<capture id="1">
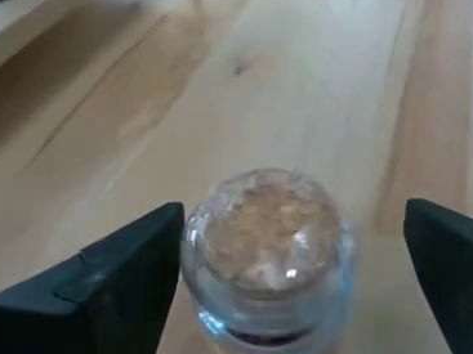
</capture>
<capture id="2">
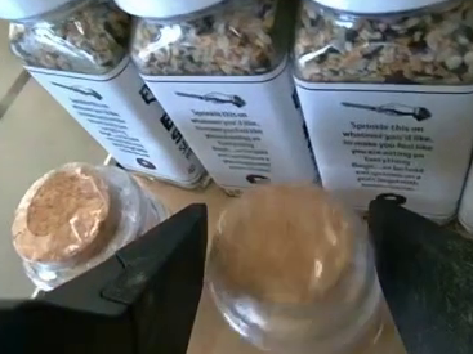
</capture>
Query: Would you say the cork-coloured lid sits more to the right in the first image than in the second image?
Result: yes
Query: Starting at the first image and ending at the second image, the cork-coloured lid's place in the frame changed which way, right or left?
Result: left
